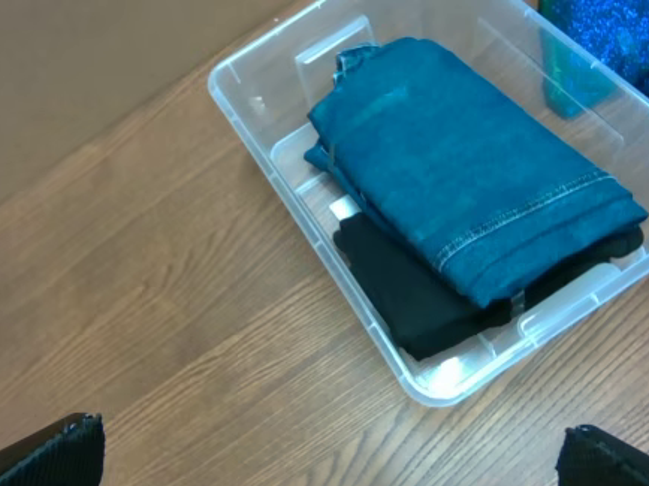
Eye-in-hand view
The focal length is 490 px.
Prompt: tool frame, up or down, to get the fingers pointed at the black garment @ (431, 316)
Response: Down.

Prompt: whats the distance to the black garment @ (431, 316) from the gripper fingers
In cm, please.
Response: 32 cm.

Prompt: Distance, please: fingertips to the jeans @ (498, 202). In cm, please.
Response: 34 cm.

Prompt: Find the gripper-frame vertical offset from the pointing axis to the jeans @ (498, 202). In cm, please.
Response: Down 5 cm.

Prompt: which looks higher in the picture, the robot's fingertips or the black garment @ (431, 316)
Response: The black garment @ (431, 316).

